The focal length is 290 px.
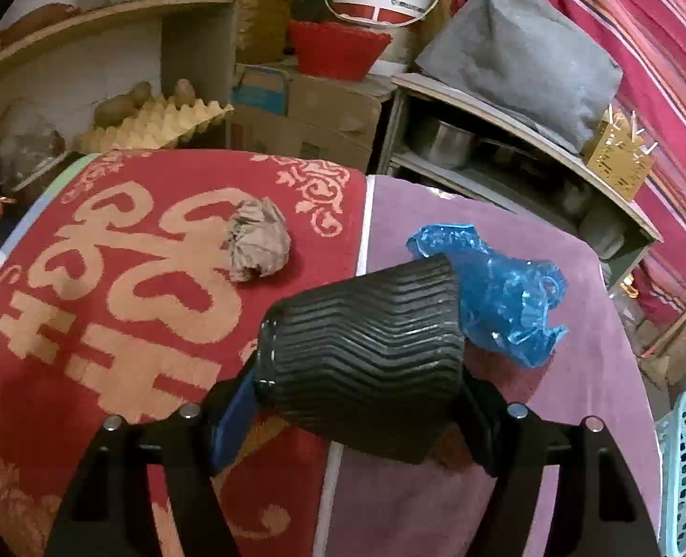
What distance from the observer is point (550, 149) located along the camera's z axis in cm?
43.8

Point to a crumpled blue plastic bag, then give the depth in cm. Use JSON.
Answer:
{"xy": [507, 290], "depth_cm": 8.4}

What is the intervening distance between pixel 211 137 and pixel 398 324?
664 mm

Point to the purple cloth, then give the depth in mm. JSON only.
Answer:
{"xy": [563, 413], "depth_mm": 147}

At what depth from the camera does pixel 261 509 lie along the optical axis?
0.321ft

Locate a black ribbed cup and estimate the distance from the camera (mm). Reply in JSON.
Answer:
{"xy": [365, 356], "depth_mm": 93}

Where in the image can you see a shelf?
(516, 153)

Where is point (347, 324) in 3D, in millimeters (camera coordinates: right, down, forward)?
(1, 16, 98)

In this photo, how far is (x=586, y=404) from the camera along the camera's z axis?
15.2 centimetres

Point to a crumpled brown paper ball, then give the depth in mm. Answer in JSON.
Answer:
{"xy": [259, 241], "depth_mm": 156}

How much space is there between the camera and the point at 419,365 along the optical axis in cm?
8.8

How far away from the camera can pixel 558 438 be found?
5.7cm

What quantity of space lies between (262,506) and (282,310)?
0.308 feet

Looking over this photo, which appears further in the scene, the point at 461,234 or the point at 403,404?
the point at 461,234

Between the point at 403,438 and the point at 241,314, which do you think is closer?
the point at 403,438

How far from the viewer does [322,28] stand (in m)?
0.42

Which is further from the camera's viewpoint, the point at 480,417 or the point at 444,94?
the point at 444,94

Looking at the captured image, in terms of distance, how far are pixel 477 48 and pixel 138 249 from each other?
79.0cm

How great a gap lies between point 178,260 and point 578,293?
0.37 meters

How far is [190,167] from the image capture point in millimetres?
244

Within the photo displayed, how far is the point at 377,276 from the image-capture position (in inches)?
4.28

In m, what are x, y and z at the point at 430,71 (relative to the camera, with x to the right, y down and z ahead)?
(0.231, -0.560, 0.613)
